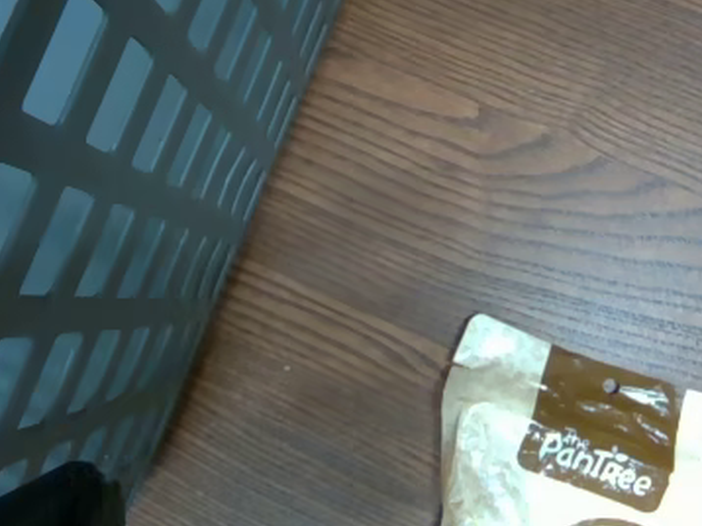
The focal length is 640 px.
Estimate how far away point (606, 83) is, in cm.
33.2
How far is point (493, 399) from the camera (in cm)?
30.5
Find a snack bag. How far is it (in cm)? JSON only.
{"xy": [601, 487], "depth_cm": 30.0}
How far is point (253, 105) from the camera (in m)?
0.250
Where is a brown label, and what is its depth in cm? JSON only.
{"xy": [601, 438], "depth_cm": 30.2}
